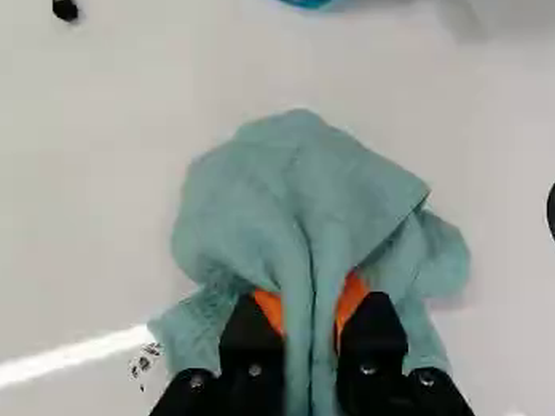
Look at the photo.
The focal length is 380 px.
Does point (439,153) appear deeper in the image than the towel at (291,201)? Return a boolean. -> True
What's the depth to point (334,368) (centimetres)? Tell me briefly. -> In camera coordinates, point (334,368) has a depth of 13 centimetres.
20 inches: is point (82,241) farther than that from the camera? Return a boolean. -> False
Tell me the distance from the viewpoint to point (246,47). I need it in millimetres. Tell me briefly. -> The distance from the camera to point (246,47) is 314 millimetres.
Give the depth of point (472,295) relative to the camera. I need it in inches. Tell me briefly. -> From the viewpoint of this photo, point (472,295) is 9 inches away.
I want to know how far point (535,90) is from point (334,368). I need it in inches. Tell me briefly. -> From point (535,90) to point (334,368) it is 11 inches.
